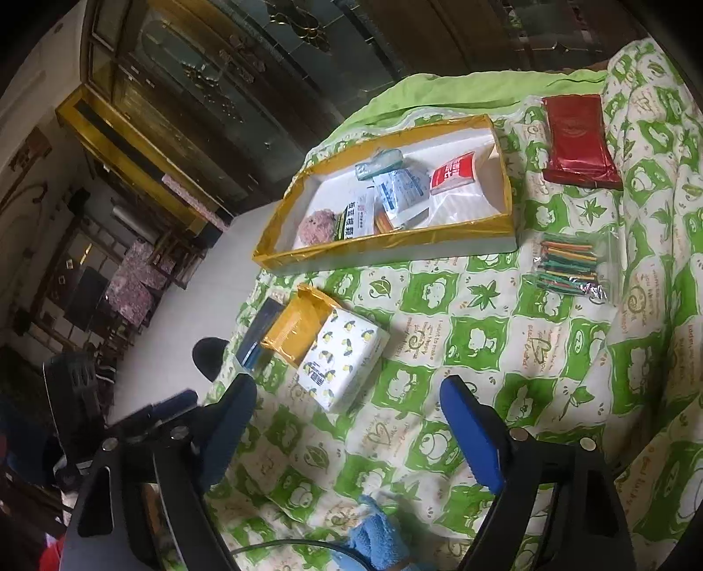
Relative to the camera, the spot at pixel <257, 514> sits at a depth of 18 cm.
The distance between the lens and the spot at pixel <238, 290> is 156 cm.
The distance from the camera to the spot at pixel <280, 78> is 94 cm.
